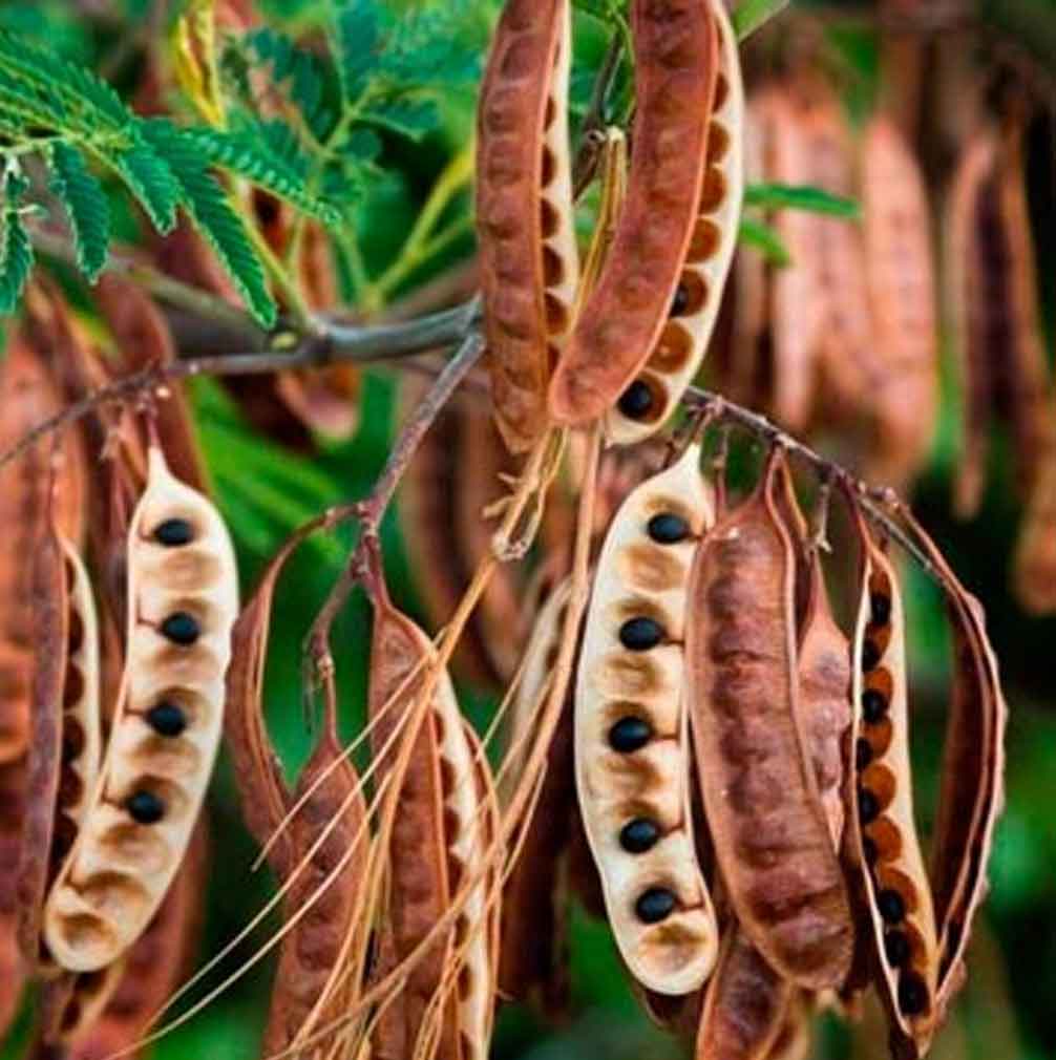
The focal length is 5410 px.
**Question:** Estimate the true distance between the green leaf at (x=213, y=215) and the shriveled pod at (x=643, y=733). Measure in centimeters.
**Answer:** About 13.4 centimetres

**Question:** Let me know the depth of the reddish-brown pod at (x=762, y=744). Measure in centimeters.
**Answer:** About 100.8 centimetres

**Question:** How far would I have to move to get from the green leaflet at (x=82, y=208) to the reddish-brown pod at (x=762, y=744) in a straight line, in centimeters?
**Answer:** About 16.9 centimetres

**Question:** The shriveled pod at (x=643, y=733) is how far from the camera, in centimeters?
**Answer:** About 102.1 centimetres

